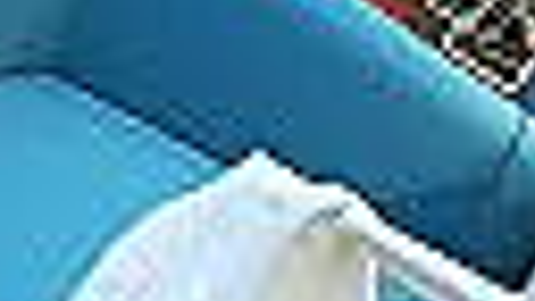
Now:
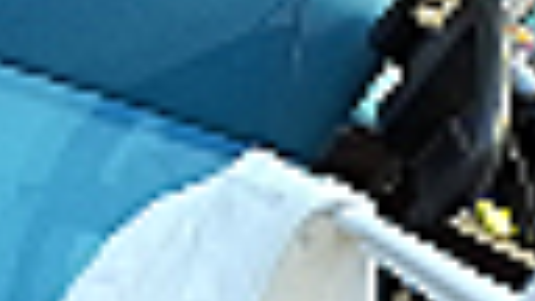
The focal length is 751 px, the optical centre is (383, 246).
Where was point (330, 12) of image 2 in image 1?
[529, 174]
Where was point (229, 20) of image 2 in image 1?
[442, 170]
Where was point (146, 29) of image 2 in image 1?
[371, 167]
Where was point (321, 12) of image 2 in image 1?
[522, 173]
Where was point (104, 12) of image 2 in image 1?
[340, 149]
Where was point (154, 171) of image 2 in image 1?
hidden
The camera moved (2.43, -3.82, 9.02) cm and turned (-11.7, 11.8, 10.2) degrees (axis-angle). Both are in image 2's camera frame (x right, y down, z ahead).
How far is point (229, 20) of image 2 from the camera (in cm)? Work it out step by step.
Match in image 1: (442, 170)
Lens distortion: small
With the camera's turn undone = (442, 170) rotated by (11.7, -11.8, -10.2) degrees = (257, 13)
Disparity in x = 257 - 229 = 28 px
Pixels from centre = 257 - 383 = -126 px
Depth = (focal length × move right - pixels from centre × move ahead) / disparity = (751 × 2.43 - (-126) × 9.02) / 28 = (1824.93 - (-1136.52)) / 28 = 2961.45 / 28 = 105.8 cm
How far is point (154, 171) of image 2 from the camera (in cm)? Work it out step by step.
Match in image 1: hidden, so can't triangulate
Estimated depth ≈ 111.0 cm
